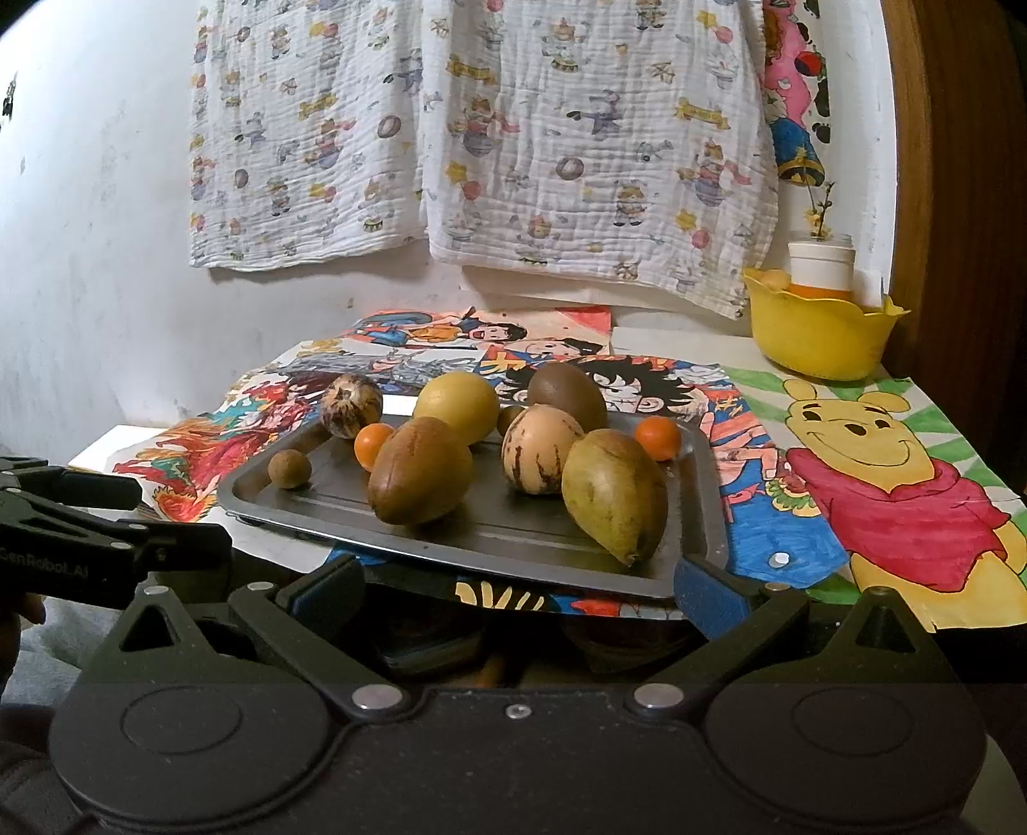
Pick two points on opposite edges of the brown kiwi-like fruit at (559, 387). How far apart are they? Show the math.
True size ≈ 5.8 cm
Endpoints: (533, 375), (607, 410)
Apparent size = √((607 - 533)² + (410 - 375)²) = 82 px
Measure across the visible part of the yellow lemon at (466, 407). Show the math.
True size ≈ 5.9 cm
Endpoints: (425, 386), (497, 423)
Apparent size = √((497 - 425)² + (423 - 386)²) = 81 px
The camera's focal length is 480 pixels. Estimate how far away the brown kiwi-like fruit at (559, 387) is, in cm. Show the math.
Depth = focal length × true size / apparent size = 480 × 5.8 / 82 = 34.0 cm
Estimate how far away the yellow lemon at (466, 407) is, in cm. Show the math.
Depth = focal length × true size / apparent size = 480 × 5.9 / 81 = 35.0 cm
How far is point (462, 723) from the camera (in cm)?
5.1
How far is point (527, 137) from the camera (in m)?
0.538
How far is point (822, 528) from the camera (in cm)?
20.3
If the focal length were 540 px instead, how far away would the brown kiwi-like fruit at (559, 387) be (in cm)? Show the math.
Depth = focal length × true size / apparent size = 540 × 5.8 / 82 = 38.2 cm
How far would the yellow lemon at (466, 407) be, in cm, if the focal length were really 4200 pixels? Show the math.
Depth = focal length × true size / apparent size = 4200 × 5.9 / 81 = 305.9 cm
